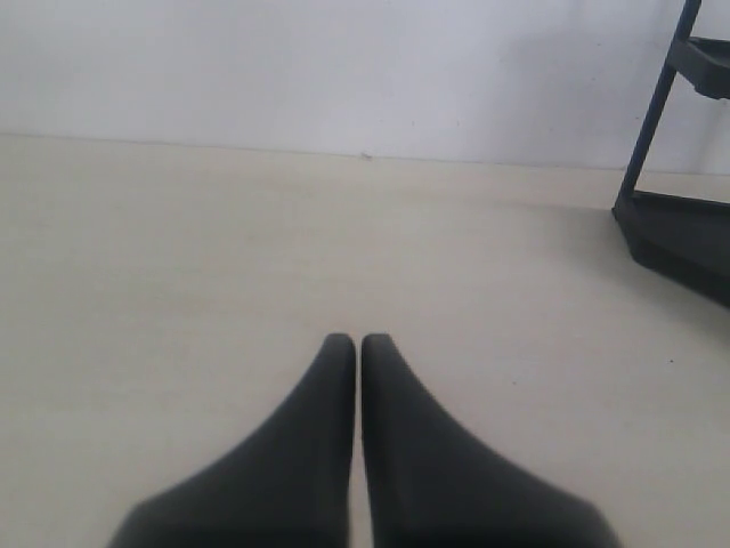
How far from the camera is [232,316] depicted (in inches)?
16.68

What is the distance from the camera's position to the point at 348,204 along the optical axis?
583 millimetres

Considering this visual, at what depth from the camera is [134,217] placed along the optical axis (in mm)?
534

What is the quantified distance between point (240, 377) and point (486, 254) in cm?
25.4

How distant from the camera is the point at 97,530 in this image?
11.09 inches

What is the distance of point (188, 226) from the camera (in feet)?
1.73

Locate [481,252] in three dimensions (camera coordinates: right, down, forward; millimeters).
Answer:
(109, 4, 516)

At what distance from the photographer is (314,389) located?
0.09 m

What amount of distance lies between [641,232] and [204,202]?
419 millimetres

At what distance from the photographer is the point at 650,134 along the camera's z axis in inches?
21.08

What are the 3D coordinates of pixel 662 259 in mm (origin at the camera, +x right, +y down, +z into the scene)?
(264, 10, 500)

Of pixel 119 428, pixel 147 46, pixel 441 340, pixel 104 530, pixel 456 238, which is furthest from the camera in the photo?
pixel 147 46

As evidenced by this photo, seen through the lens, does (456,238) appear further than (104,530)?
Yes

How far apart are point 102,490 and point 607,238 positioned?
47.6 cm

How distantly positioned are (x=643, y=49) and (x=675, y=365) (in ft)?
1.24

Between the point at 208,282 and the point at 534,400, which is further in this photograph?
the point at 208,282

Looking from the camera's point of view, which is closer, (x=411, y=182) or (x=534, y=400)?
(x=534, y=400)

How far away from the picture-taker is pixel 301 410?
0.269ft

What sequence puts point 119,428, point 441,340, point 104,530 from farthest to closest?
point 441,340, point 119,428, point 104,530

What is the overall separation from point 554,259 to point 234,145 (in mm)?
396

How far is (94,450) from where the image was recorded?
0.32m

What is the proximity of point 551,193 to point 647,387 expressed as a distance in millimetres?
294

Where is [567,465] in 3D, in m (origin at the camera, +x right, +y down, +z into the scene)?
(0.118, 0.125, 0.327)
